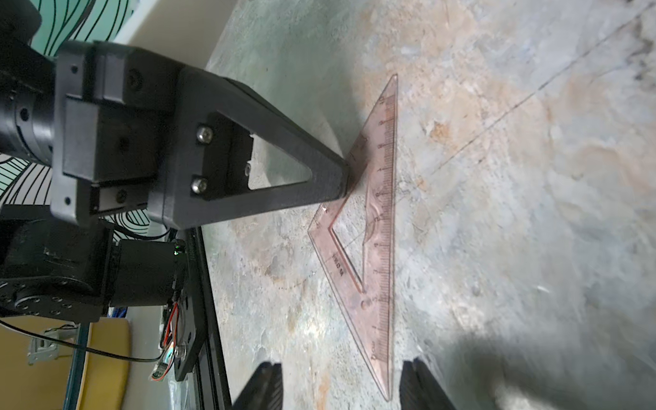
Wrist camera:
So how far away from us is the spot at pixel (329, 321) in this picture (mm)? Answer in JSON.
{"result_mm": 152}
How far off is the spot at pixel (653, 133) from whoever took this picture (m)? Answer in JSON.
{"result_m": 0.067}
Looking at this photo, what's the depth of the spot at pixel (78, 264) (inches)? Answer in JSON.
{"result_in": 11.2}
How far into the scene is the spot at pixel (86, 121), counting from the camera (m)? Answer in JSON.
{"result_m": 0.117}
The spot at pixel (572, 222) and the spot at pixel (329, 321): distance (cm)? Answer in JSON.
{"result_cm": 10.5}
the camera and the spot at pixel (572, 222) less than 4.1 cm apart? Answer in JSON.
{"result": false}
